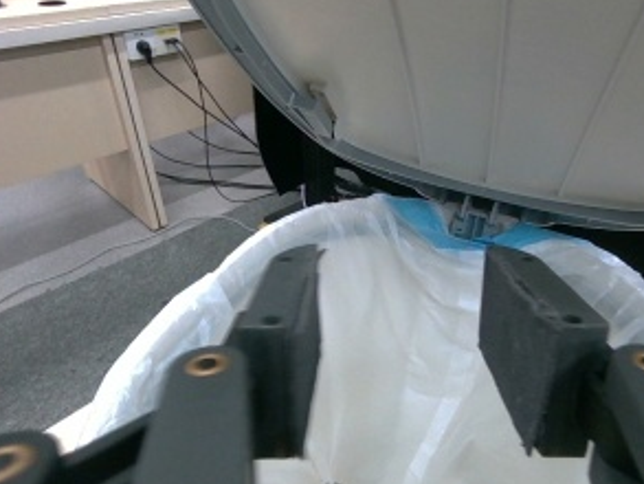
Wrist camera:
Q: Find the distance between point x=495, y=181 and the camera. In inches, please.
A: 8.5 inches.
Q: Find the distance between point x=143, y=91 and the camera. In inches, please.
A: 58.0 inches.
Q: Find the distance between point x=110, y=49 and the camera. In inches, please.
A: 53.0 inches.
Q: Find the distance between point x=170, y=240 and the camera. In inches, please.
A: 65.8 inches.
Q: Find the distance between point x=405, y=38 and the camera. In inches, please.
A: 6.2 inches.
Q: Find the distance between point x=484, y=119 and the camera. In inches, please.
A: 7.1 inches.
